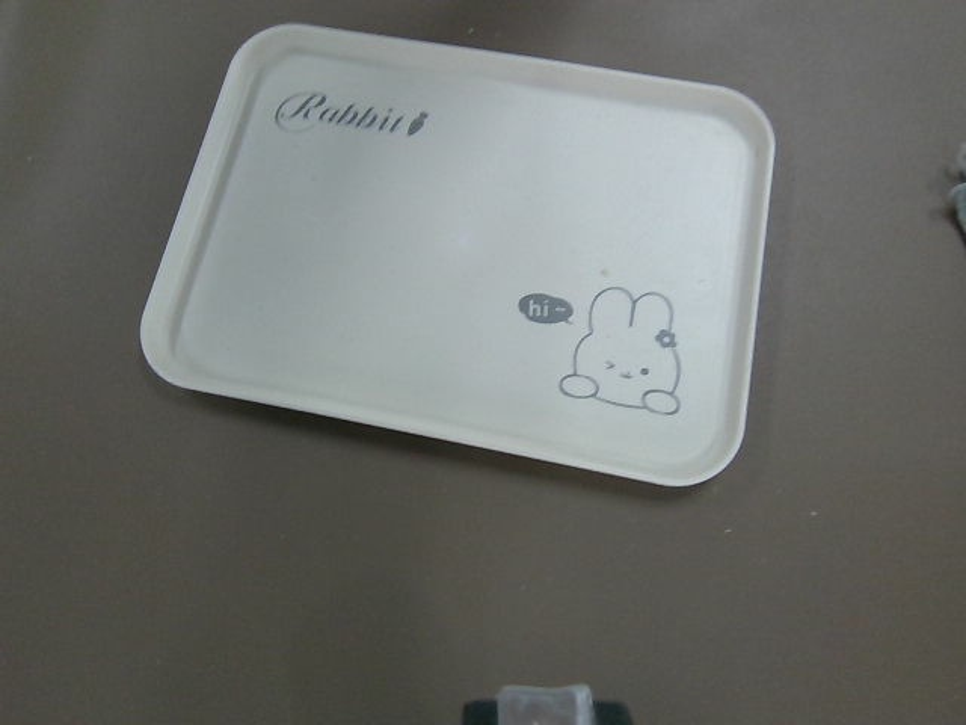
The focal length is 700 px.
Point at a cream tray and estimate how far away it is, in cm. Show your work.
Location: (438, 257)
Edge pixels: (187, 184), (758, 300)
Apparent size = sqrt((758 - 187)**2 + (300 - 184)**2) = 583 px
Real size ~ 31.4 cm
Distance = focal length * real size / apparent size = 700 * 31.4 / 583 = 37.7 cm
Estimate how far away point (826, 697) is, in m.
0.313
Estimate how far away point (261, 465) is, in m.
0.352
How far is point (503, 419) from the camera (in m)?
0.351
